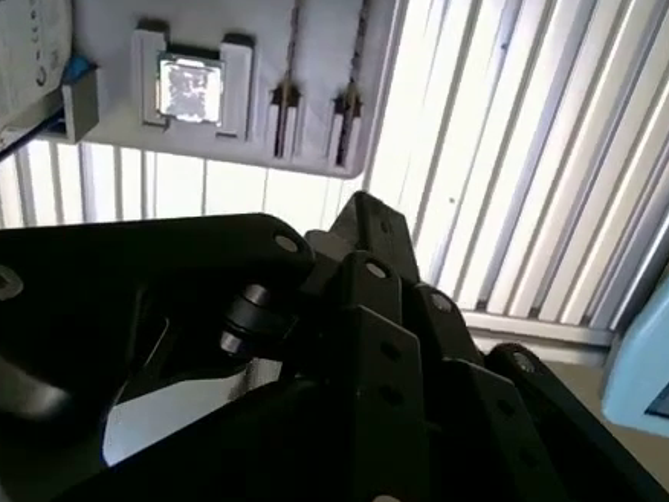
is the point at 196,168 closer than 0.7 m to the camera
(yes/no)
yes

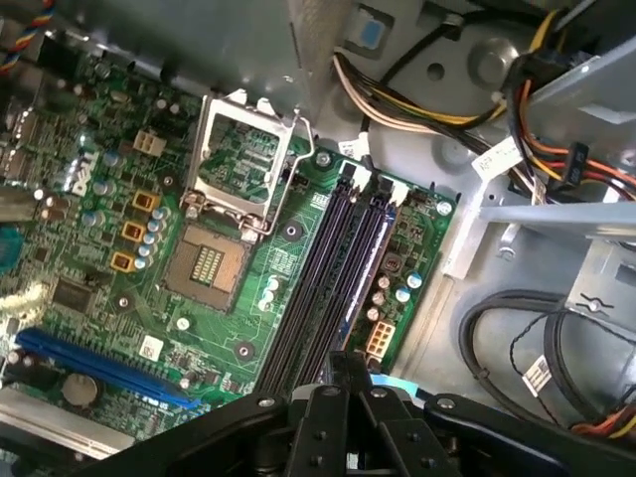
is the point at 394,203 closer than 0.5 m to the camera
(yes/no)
yes

